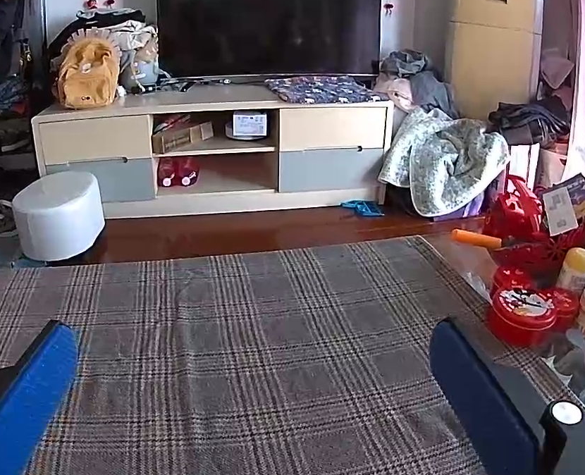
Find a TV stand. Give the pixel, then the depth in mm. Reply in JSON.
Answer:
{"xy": [213, 141], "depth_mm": 1732}

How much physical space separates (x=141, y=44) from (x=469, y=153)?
1495 mm

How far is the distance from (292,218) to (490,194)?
3.009 feet

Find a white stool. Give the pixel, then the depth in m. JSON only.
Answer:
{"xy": [58, 215], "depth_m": 1.254}

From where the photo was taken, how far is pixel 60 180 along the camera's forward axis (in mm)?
1439

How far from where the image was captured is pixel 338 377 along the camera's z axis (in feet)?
1.67

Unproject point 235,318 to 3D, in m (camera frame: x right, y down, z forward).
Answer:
(-0.079, 0.114, 0.601)

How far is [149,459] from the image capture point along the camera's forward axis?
0.38m

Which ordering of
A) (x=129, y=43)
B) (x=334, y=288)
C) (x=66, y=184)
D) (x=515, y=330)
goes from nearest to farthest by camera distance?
(x=515, y=330), (x=334, y=288), (x=66, y=184), (x=129, y=43)

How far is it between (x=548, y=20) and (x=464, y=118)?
0.71 m

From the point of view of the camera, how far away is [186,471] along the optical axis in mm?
378

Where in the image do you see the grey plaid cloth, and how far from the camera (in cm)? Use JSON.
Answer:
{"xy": [184, 381], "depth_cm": 48.8}

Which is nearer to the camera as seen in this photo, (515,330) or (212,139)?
(515,330)

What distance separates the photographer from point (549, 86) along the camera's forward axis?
181.6 centimetres

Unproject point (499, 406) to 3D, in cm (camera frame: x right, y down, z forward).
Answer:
(4.4, 3.6, 8.0)

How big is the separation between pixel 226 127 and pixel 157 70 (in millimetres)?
423

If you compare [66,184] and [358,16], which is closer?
[66,184]

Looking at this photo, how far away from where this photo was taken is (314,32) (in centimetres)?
187.4

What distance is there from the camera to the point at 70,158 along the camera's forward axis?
1.51 metres

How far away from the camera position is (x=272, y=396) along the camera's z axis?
478 mm
